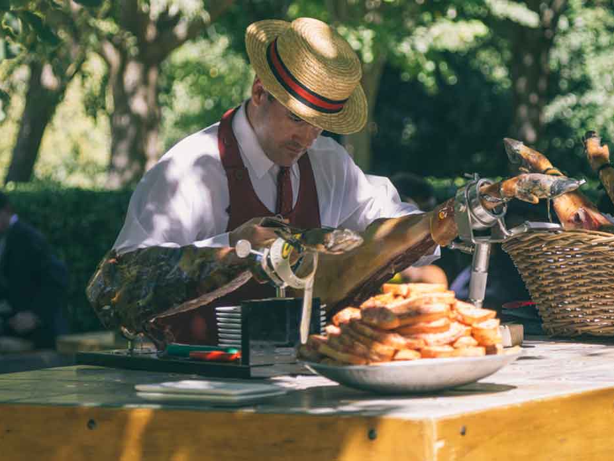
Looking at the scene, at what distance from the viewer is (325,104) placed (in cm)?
341

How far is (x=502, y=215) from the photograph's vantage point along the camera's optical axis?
3067 millimetres

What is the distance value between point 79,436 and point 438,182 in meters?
9.54

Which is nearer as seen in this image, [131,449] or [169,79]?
[131,449]

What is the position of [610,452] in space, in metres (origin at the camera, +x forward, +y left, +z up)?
(2.68, -0.60, -0.44)

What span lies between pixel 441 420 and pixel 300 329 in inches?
26.2

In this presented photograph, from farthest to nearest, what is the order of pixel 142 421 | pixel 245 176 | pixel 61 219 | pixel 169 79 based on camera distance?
pixel 169 79 → pixel 61 219 → pixel 245 176 → pixel 142 421

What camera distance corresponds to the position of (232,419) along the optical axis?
2451 millimetres

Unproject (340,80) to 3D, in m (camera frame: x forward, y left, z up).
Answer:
(3.40, -0.08, 0.37)

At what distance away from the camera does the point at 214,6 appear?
1331cm

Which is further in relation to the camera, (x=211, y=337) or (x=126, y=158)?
(x=126, y=158)

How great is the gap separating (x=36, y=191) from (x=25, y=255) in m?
4.30

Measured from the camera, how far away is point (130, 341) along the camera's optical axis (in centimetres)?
330

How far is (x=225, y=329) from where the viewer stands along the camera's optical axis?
3097 millimetres

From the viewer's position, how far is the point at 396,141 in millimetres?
24767

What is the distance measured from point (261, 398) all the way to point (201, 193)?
3.20 ft

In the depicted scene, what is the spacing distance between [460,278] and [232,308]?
3.45 meters

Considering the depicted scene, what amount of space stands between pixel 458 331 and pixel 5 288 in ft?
21.7

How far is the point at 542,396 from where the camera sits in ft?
8.34

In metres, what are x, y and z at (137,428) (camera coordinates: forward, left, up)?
(2.54, 0.31, -0.37)

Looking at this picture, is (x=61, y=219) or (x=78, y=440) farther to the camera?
(x=61, y=219)

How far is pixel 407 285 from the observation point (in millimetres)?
2795

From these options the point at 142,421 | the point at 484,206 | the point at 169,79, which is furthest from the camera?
the point at 169,79
